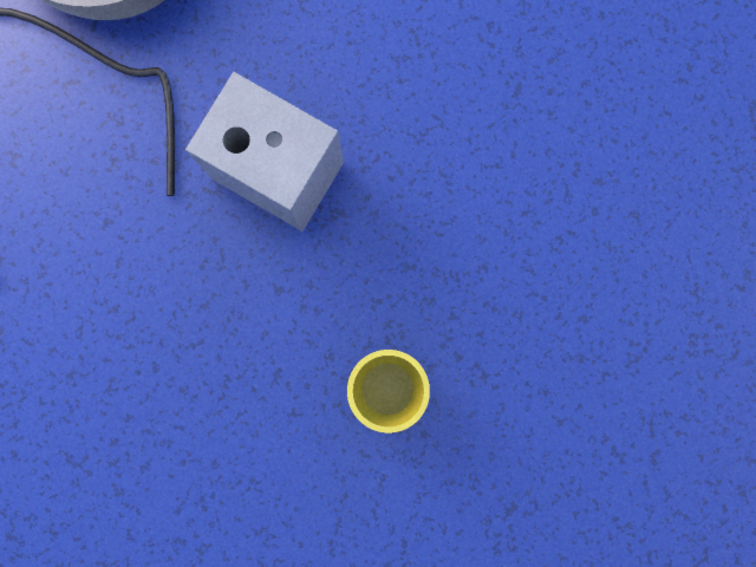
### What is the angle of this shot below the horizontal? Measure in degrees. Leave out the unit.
84

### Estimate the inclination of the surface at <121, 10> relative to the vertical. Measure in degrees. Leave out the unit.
8

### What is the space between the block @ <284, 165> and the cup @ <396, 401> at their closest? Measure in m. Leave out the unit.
0.093

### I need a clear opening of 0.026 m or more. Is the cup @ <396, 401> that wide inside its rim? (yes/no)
yes

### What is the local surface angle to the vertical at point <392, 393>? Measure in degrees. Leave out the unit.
90

